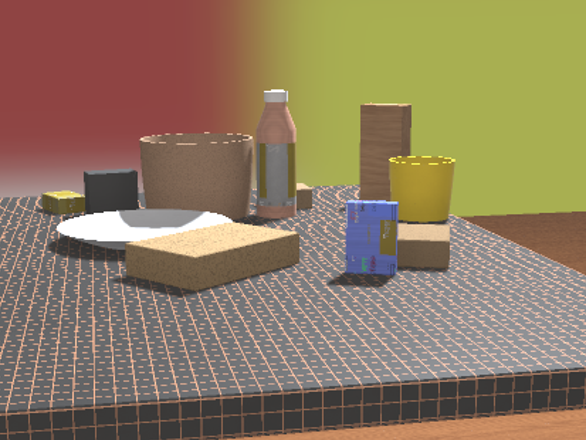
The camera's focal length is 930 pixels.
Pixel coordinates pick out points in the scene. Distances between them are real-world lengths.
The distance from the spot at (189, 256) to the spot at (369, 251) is 17 cm.
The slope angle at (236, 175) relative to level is 87°.
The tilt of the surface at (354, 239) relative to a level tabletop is 90°.
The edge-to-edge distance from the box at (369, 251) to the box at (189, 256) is 5 cm.
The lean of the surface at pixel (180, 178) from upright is 3°.
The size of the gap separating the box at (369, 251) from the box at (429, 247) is 2 cm.
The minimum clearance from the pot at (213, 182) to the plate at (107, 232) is 1 cm.
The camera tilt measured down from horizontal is 10°.
